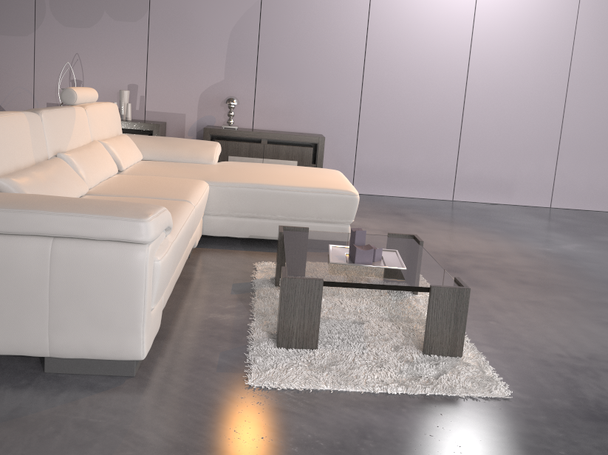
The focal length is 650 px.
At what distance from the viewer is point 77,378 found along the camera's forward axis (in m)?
2.11

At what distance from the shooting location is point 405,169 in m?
6.30

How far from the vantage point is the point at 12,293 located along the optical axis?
2.03m

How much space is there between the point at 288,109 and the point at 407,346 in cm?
396

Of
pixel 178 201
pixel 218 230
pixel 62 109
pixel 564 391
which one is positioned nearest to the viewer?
pixel 564 391

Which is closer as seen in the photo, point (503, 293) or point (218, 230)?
point (503, 293)

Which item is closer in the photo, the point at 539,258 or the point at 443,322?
the point at 443,322

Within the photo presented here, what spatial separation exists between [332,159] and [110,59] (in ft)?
7.34

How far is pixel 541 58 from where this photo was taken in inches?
242

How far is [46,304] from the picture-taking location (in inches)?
80.4

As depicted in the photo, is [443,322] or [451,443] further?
[443,322]

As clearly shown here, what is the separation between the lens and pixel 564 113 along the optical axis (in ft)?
20.6

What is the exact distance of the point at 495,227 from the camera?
5.19m

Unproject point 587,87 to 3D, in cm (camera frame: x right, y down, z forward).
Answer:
(275, -136, 622)

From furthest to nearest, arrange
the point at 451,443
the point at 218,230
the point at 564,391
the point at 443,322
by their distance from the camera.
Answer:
the point at 218,230
the point at 443,322
the point at 564,391
the point at 451,443

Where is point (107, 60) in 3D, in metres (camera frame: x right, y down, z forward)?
(-1.79, -1.52, 5.95)

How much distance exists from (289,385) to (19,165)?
141 cm

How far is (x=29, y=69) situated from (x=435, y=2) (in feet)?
12.4

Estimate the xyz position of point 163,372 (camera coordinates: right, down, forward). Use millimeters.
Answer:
(-461, 477, 2193)

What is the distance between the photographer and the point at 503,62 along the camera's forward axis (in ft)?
20.1

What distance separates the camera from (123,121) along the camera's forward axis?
567 centimetres

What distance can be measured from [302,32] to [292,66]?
1.06 ft

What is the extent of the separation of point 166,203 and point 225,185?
2.90 feet
